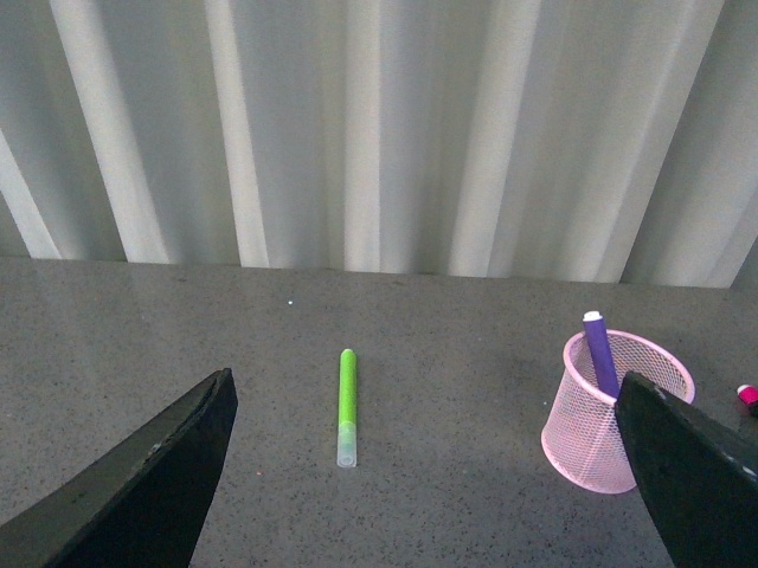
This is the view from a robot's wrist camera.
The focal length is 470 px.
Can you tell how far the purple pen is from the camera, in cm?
37.2cm

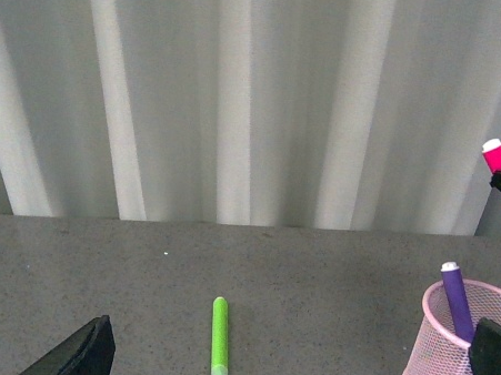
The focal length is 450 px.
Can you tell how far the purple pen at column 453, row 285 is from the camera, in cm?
36.8cm

